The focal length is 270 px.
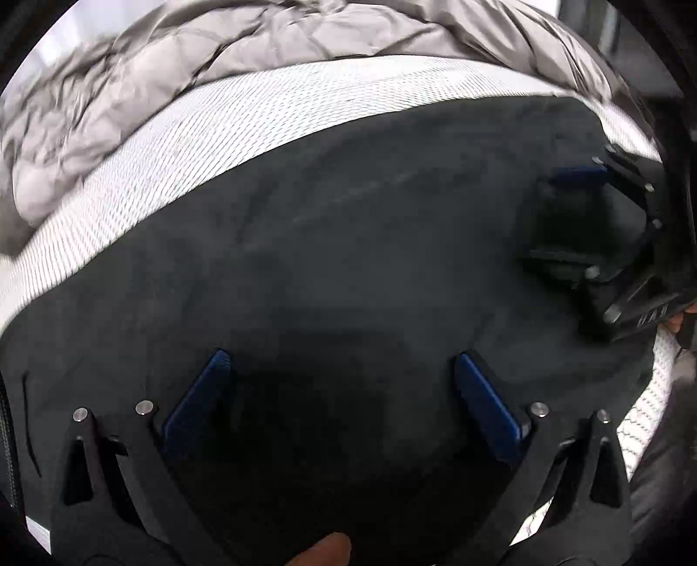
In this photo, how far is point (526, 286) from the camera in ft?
0.497

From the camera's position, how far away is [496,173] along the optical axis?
0.627 ft

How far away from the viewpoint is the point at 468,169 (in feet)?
0.643

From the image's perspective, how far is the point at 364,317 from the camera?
14.3 cm

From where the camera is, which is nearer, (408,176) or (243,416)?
(243,416)

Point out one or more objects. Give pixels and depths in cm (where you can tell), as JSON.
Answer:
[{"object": "white textured mattress", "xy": [183, 144]}, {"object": "black pants", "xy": [349, 227], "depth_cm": 16.8}, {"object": "crumpled grey duvet", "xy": [218, 48]}]

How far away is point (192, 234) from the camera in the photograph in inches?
6.53

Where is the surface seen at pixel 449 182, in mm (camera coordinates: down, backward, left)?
(-75, -189, -85)

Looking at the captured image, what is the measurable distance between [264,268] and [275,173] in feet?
0.246

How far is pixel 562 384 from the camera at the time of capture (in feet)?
0.375

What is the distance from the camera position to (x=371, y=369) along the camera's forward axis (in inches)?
5.17

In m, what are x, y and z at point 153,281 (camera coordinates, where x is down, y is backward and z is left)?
(0.002, -0.152, 0.128)

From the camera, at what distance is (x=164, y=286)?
151 mm

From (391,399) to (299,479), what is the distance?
2.45 inches

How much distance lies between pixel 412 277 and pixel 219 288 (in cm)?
11.5

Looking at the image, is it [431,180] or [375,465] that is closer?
[375,465]

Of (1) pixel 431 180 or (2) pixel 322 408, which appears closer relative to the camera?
(2) pixel 322 408

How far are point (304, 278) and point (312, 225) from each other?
3.8 centimetres
